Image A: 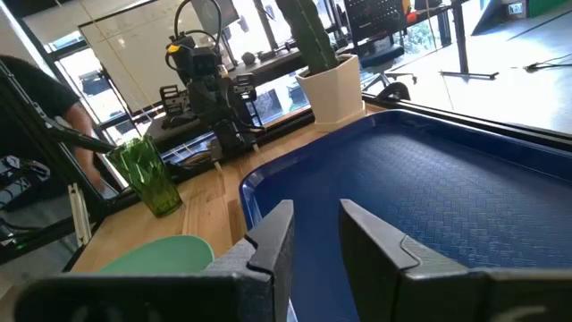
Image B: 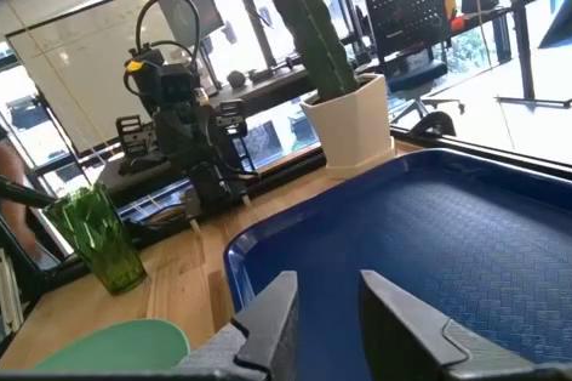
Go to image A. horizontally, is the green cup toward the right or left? left
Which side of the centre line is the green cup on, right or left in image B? left
